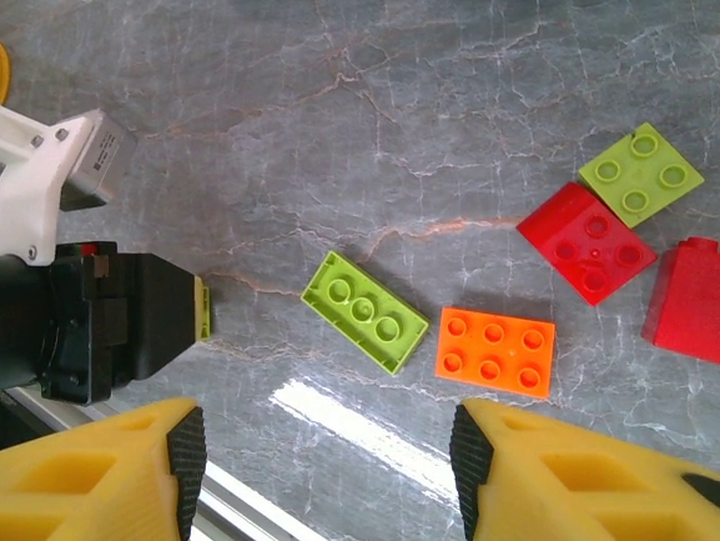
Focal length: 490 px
Q1. Suppose the image were accidentally flipped horizontally. Would the green brick at pixel (x=361, y=309) then show up to the right or left of the orange lego at pixel (x=499, y=352)?
A1. Right.

Q2. Looking from the camera, where would a wedge on the orange lego at pixel (x=499, y=352) stop it from drifting sideways into the green brick at pixel (x=361, y=309), left or right?
A2. Left.

